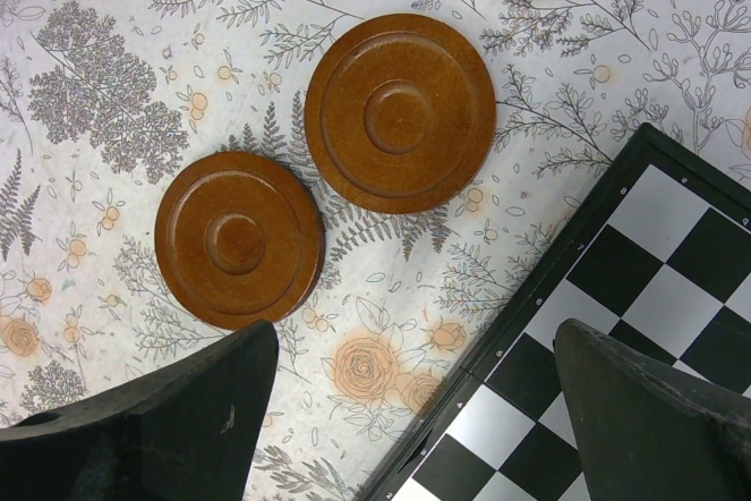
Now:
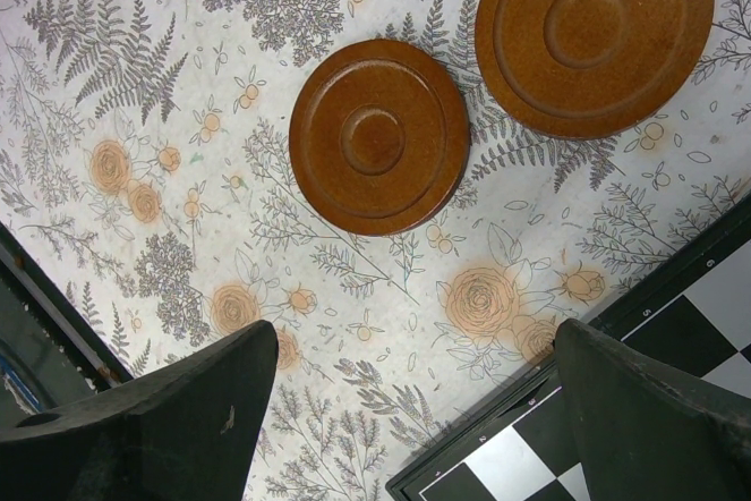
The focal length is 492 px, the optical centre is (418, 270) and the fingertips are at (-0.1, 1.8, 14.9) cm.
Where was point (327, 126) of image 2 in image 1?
[190, 236]
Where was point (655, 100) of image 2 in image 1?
[466, 171]
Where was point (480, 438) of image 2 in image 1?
[387, 495]
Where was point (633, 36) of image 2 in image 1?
[438, 121]
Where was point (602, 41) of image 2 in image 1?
[415, 127]
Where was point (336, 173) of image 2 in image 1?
[208, 278]
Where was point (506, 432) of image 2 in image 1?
[408, 484]
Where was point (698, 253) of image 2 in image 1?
[528, 293]
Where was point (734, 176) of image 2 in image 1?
[546, 222]
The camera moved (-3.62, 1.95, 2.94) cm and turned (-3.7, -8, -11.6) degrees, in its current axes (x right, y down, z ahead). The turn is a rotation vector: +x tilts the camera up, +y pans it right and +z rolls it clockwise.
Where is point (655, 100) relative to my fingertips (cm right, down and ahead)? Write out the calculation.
Same point in image 1: (466, 171)
Lens distortion: small
With the camera's turn undone = (466, 171) rotated by (3.7, 8, 11.6) degrees = (561, 154)
Disparity in x = 561 - 655 = -94 px
Pixels from centre = 561 - 418 = 143 px
Depth = (focal length · move right - pixels from centre · move ahead) / disparity = (492 · (-3.62) - 143 · 2.94) / (-94) = (-1781.04 - 420.42) / (-94) = -2201.46 / (-94) = 23.4 cm
Right of the camera ≈ 11.4 cm
Down from the camera ≈ -8.2 cm
Offset = (right, down, depth) - fingertips = (11.4, -8.2, 23.4) - (-0.1, 1.8, 14.9) = (11.5, -10.0, 8.5) cm
Would the fingertips close on that exact spot? no
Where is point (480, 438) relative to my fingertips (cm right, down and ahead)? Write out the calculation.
Same point in image 1: (387, 495)
Lens distortion: small
With the camera's turn undone = (387, 495) rotated by (3.7, 8, 11.6) degrees = (415, 453)
Disparity in x = 415 - 480 = -65 px
Pixels from centre = 415 - 418 = -3 px
Depth = (focal length · move right - pixels from centre · move ahead) / disparity = (492 · (-3.62) - (-3) · 2.94) / (-65) = (-1781.04 - (-8.82)) / (-65) = -1772.22 / (-65) = 27.3 cm
Right of the camera = (x - centre x) · depth / focal length = (480 - 418) · 27.3 / 492 = 3.4 cm
Down from the camera = (y - centre y) · depth / focal length = (438 - 270) · 27.3 / 492 = 9.3 cm
Offset = (right, down, depth) - fingertips = (3.4, 9.3, 27.3) - (-0.1, 1.8, 14.9) = (3.5, 7.5, 12.4) cm
Would the fingertips close on that exact spot? no
